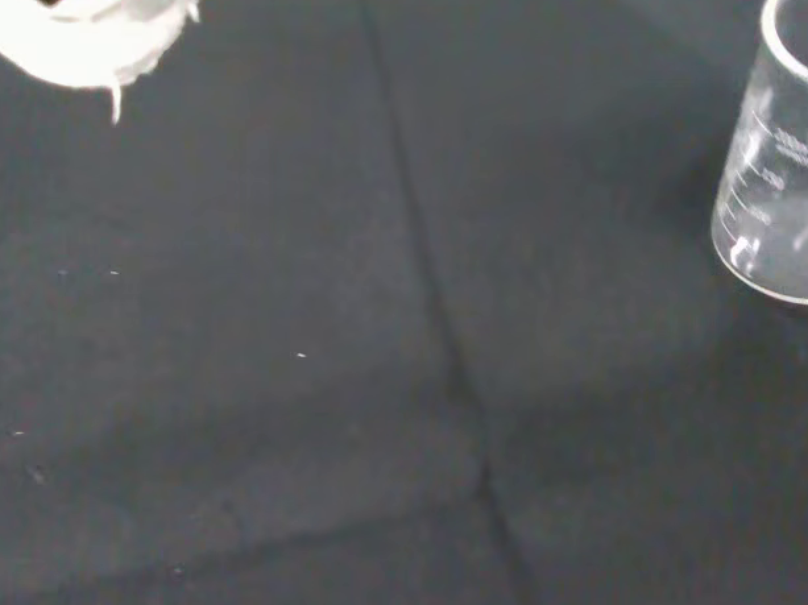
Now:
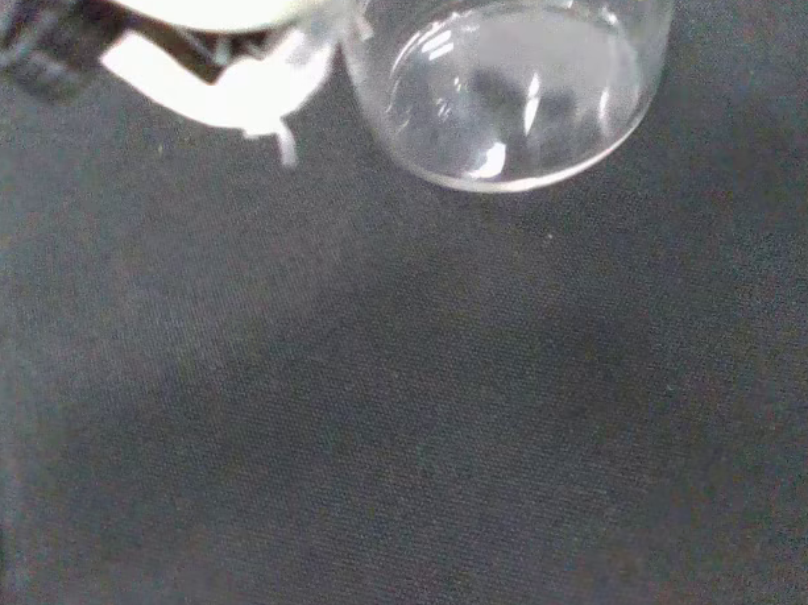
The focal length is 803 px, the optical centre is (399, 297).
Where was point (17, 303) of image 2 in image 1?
[478, 335]
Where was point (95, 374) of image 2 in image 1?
[529, 382]
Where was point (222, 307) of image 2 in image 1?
[601, 357]
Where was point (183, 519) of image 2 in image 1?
[588, 468]
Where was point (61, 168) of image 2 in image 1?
[497, 259]
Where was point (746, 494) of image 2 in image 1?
out of view
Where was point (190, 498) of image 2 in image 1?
[591, 458]
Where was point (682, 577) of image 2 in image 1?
out of view
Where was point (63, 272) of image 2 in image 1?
[504, 321]
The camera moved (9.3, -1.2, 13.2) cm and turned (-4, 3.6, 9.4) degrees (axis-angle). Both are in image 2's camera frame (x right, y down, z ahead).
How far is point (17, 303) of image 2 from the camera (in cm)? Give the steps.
Same point in image 1: (478, 335)
Lens distortion: small
Without the rotation = (478, 335) rotated by (4, -3.6, -9.4) degrees = (428, 270)
Disparity in x = 428 - 17 = 411 px
Pixels from centre = 428 - 399 = 29 px
Depth = (focal length * move right - pixels from centre * move ahead) / disparity = (803 * 9.3 - 29 * 13.2) / 411 = (7467.9 - 382.8) / 411 = 7085.1 / 411 = 17.2 cm
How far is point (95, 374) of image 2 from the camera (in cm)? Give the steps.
Same point in image 1: (529, 382)
Lens distortion: small
Without the rotation = (529, 382) rotated by (4, -3.6, -9.4) degrees = (485, 307)
Disparity in x = 485 - 95 = 390 px
Pixels from centre = 485 - 399 = 86 px
Depth = (focal length * move right - pixels from centre * move ahead) / disparity = (803 * 9.3 - 86 * 13.2) / 390 = (7467.9 - 1135.2) / 390 = 6332.7 / 390 = 16.2 cm
